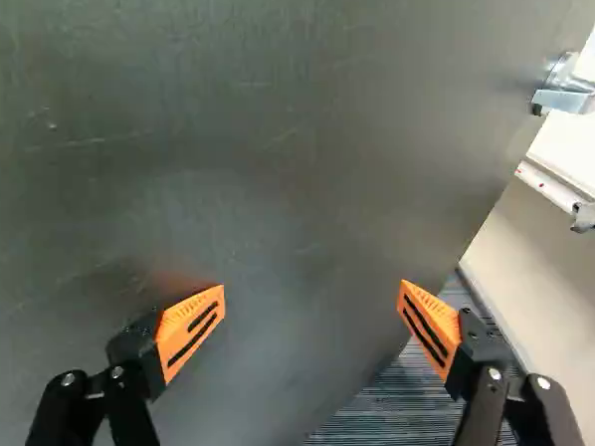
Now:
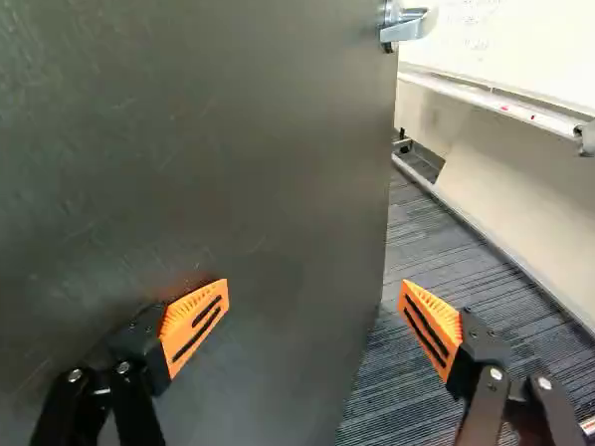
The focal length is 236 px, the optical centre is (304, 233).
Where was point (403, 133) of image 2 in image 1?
hidden
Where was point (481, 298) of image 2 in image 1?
hidden
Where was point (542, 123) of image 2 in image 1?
[547, 193]
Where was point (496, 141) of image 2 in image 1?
[509, 201]
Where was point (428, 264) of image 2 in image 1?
hidden
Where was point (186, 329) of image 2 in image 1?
moved
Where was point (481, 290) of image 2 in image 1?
hidden
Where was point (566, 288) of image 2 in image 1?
[535, 355]
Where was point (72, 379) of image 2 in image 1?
on the gripper
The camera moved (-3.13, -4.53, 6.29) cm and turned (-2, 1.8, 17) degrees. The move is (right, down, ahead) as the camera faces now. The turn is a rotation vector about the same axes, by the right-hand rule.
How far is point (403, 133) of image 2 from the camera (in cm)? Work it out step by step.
Match in image 1: hidden, so can't triangulate
Depth ≈ 205.3 cm
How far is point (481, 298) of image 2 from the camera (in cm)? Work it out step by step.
Match in image 1: hidden, so can't triangulate
Depth ≈ 102.2 cm
